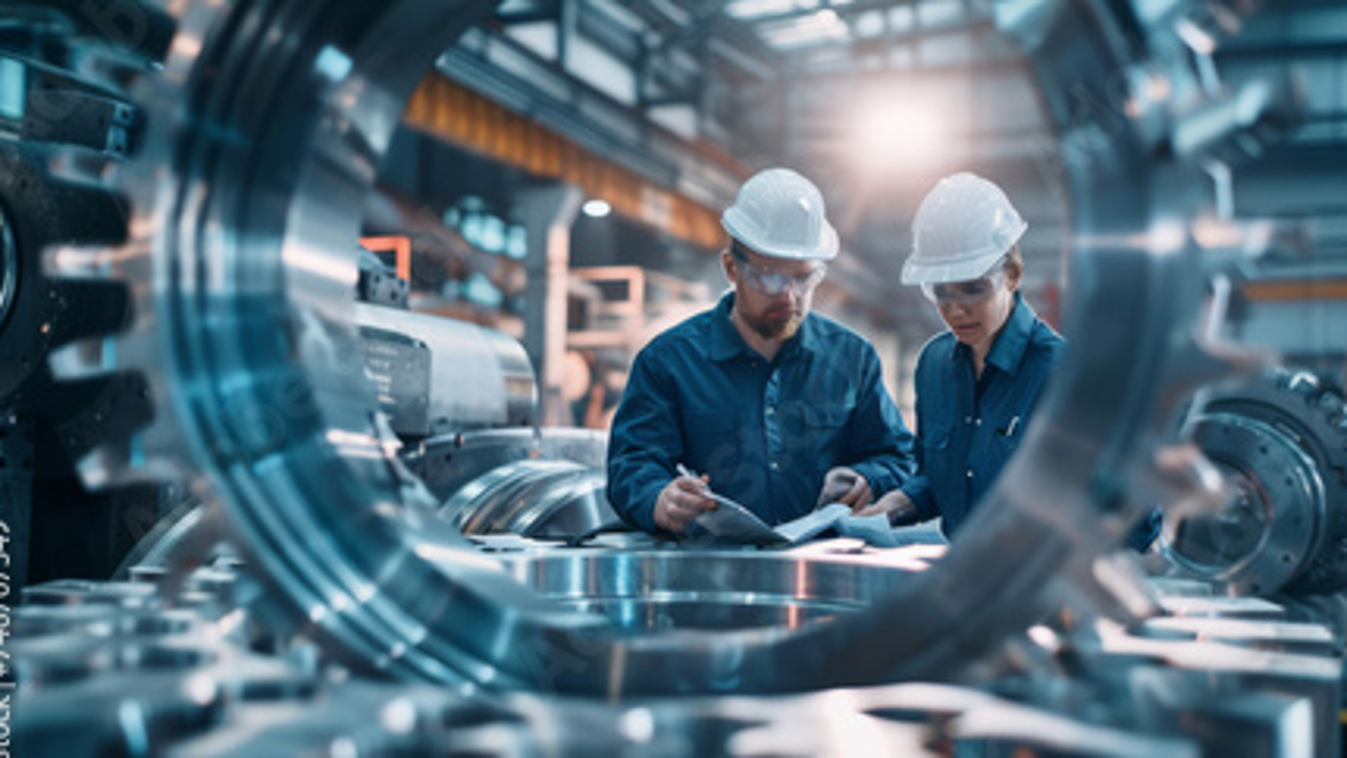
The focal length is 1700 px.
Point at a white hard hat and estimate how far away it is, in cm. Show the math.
Location: (963, 230)
Endpoints: (903, 280), (1003, 192)
Apparent size = √((1003 - 903)² + (280 - 192)²) = 133 px
Real size ≈ 28.2 cm
Depth = focal length × real size / apparent size = 1700 × 28.2 / 133 = 360.5 cm
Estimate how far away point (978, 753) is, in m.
1.780
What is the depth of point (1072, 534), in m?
1.919
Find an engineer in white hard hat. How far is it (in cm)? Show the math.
Location: (759, 386)
Endpoints: (684, 530), (819, 192)
Apparent size = √((819 - 684)² + (530 - 192)²) = 364 px
Real size ≈ 81.4 cm
Depth = focal length × real size / apparent size = 1700 × 81.4 / 364 = 380.2 cm
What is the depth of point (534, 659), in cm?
220.2
